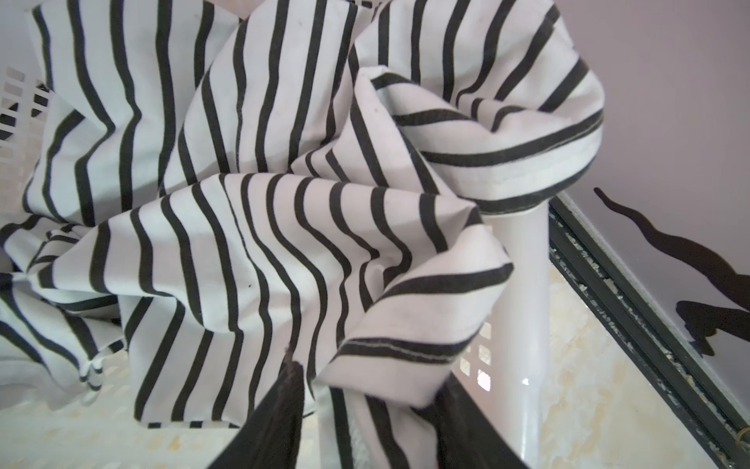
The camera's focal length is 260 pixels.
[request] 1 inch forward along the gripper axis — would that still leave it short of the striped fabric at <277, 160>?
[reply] Yes.
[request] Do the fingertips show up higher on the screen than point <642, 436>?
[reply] Yes.
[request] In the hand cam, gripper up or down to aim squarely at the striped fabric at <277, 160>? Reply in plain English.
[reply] The gripper, to aim squarely at the striped fabric at <277, 160>, must move in the image up.
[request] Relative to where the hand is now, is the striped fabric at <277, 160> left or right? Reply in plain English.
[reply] For alignment with the striped fabric at <277, 160>, the direction of travel is left.
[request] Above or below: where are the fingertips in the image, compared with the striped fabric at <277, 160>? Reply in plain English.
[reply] The fingertips appear below the striped fabric at <277, 160> in the image.
